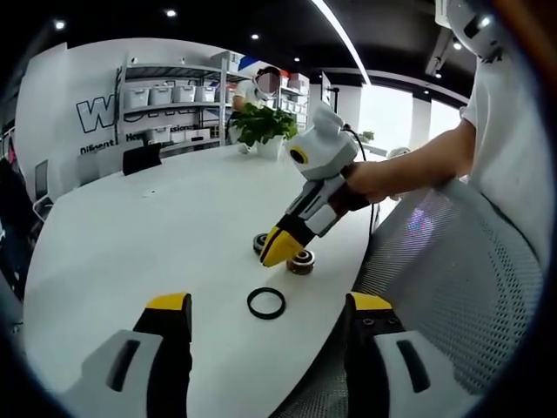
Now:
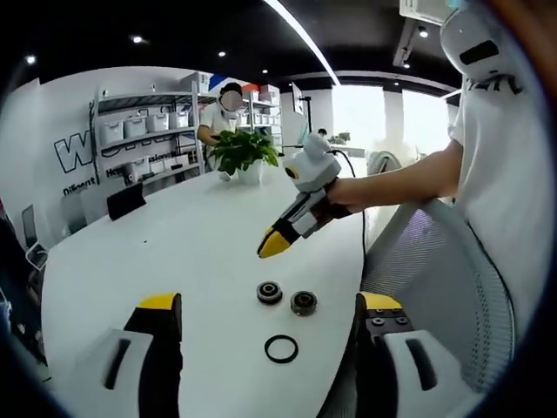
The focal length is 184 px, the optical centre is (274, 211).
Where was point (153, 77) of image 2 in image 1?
[184, 51]
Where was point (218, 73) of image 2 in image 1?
[250, 55]
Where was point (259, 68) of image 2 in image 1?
[291, 55]
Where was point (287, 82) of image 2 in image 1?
[318, 73]
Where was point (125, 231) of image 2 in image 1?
[136, 188]
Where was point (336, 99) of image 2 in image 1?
[365, 98]
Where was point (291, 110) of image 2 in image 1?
[318, 99]
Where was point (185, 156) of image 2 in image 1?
[207, 130]
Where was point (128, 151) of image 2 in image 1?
[150, 118]
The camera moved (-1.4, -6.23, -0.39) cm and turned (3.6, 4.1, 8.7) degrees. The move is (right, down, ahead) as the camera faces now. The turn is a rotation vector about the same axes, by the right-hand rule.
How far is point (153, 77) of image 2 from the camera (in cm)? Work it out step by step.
Same point in image 1: (184, 51)
Lens distortion: too large to triangulate
Depth ≈ 188.9 cm
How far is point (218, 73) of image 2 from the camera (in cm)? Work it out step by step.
Same point in image 1: (250, 55)
Lens distortion: too large to triangulate
Depth ≈ 301.5 cm
